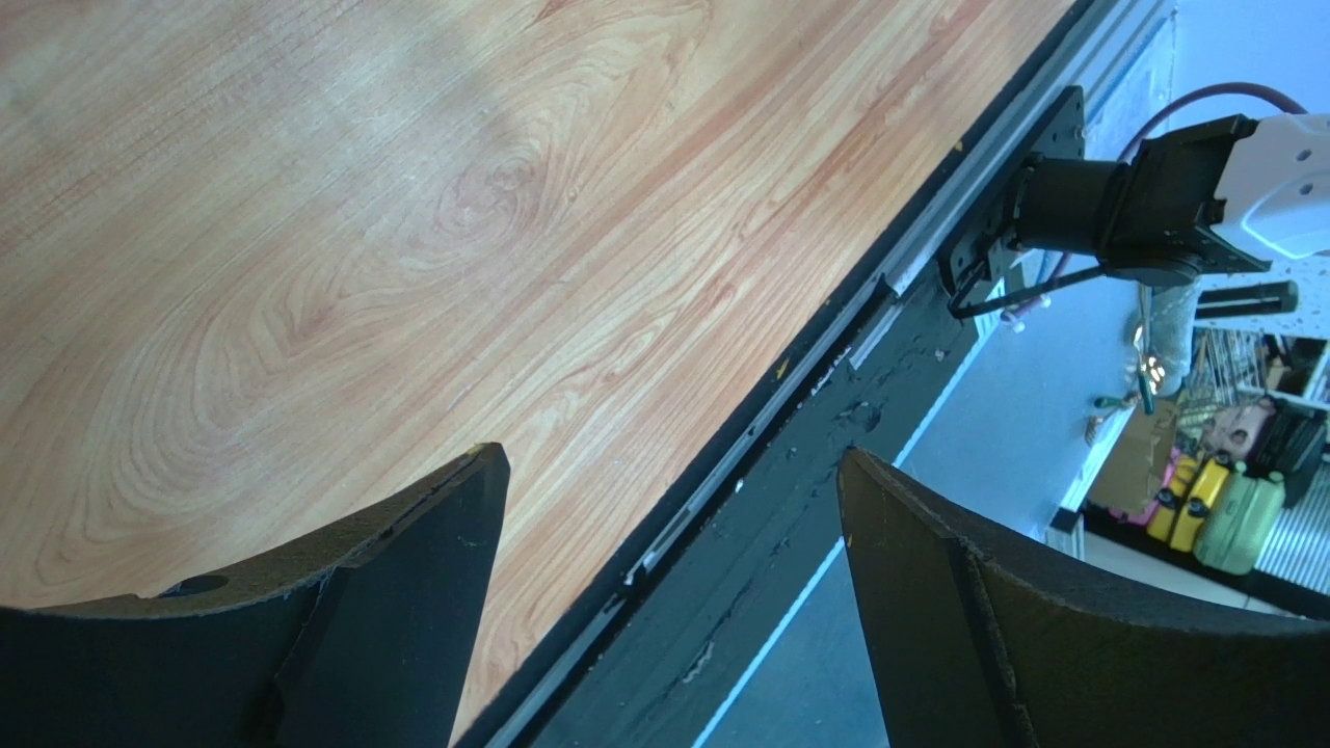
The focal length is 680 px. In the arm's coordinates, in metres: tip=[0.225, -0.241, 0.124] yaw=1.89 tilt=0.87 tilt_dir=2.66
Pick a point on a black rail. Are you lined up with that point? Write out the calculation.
Black rail: at (875, 328)
Where the gripper would land if lowered vertically: (450, 352)
Offset right in the picture ≈ 0.269 m
Offset up in the picture ≈ -0.032 m, after correcting for the viewing angle (in raw pixels, the point is above the landing spot)
Picture right, in the arm's axes = (cos(yaw), sin(yaw)) = (cos(1.89), sin(1.89)) = (-0.314, 0.949)
Picture up, in the arm's axes = (-sin(yaw), cos(yaw)) = (-0.949, -0.314)
Move = offset right * picture right + offset up * picture up = 0.269 * (-0.314, 0.949) + (-0.032) * (-0.949, -0.314) = (-0.054, 0.265) m
New position = tip + move = (0.225, -0.241) + (-0.054, 0.265) = (0.171, 0.024) m
Length of the move = sqrt((-0.054)^2 + 0.265^2) = 0.270 m
Lined up (within 0.02 m)? 0.270 >= 0.02, so no
